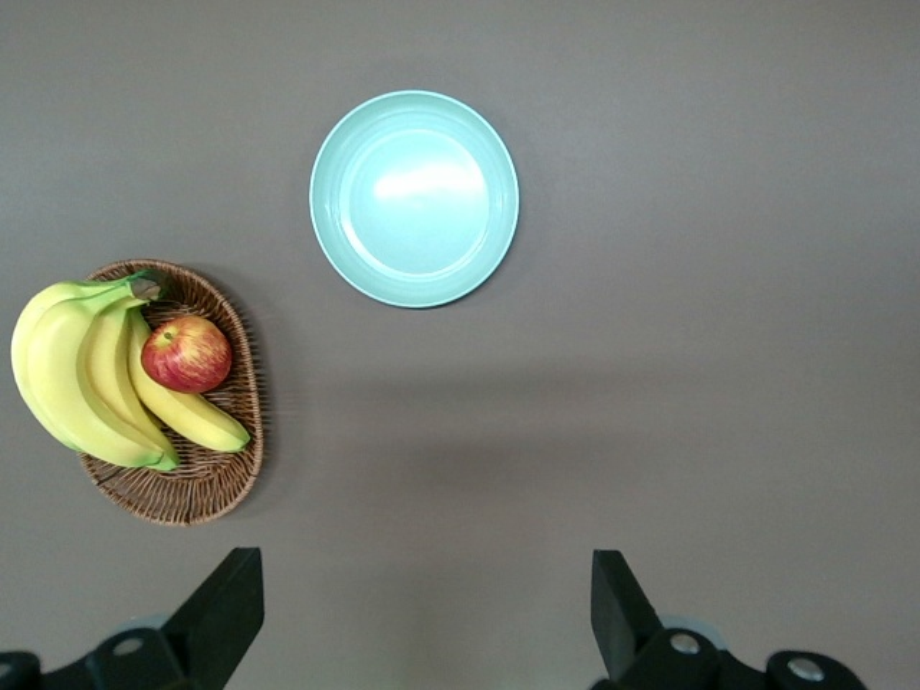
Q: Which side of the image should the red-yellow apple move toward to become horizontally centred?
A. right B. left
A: A.
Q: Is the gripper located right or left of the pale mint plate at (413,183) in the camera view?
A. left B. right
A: B.
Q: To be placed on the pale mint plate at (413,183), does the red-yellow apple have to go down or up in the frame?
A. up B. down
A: A.
